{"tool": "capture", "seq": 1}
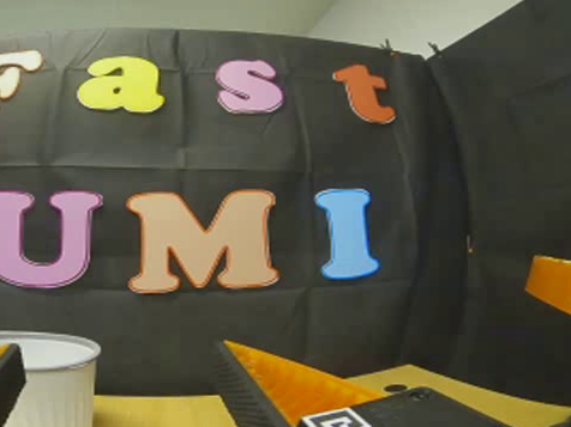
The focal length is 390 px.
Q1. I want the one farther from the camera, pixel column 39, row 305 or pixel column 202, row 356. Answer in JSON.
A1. {"answer": "pixel column 202, row 356"}

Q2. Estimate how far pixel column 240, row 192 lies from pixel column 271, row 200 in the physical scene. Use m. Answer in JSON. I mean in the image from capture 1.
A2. {"answer_m": 0.058}

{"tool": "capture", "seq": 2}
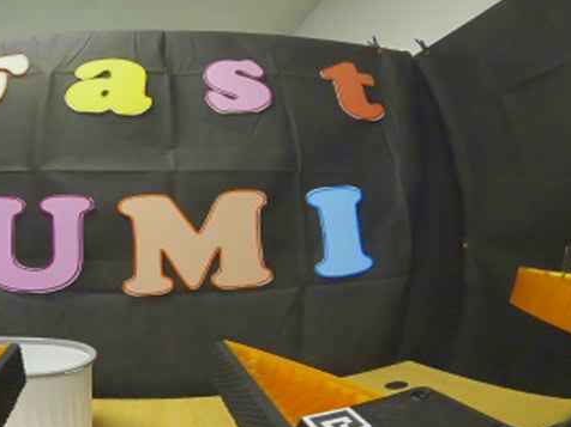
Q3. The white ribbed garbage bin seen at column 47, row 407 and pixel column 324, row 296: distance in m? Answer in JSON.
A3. {"answer_m": 0.508}

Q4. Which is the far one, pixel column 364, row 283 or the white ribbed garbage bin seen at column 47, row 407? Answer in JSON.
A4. {"answer": "pixel column 364, row 283"}

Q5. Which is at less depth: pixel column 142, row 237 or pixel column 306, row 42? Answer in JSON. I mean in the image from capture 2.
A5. {"answer": "pixel column 142, row 237"}

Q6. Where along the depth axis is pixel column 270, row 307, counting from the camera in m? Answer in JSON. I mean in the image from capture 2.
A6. {"answer_m": 0.650}

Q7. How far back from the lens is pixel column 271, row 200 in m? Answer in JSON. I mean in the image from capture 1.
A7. {"answer_m": 0.670}

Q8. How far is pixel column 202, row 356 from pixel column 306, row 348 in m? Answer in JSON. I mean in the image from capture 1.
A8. {"answer_m": 0.193}

